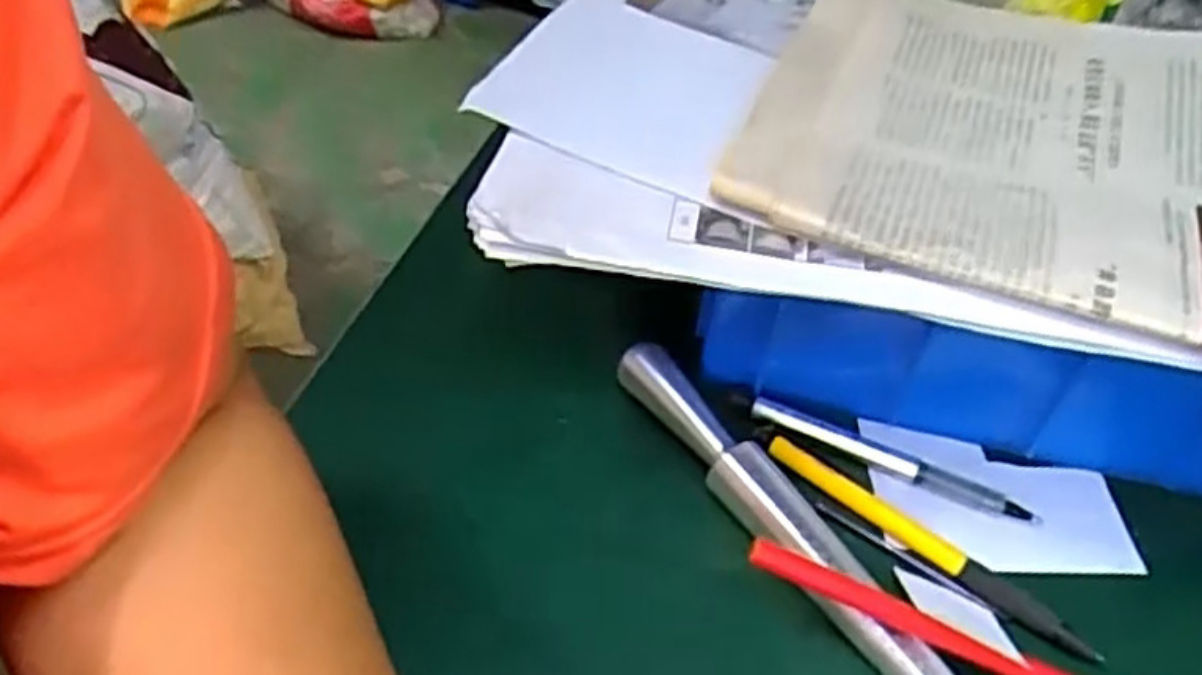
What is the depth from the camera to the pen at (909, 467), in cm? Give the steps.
Edges: (752, 403), (1034, 520)
Real size across the view ≈ 12.0 cm
Apparent size = √((1034 - 752)² + (520 - 403)²) = 305 px
Focal length ≈ 1010 px
Distance = focal length · real size / apparent size = 1010 · 12.0 / 305 = 39.7 cm
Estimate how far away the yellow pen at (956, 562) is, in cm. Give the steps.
Edges: (767, 444), (1104, 659)
Real size across the view ≈ 14.6 cm
Apparent size = √((1104 - 767)² + (659 - 444)²) = 400 px
Distance = focal length · real size / apparent size = 1010 · 14.6 / 400 = 36.9 cm
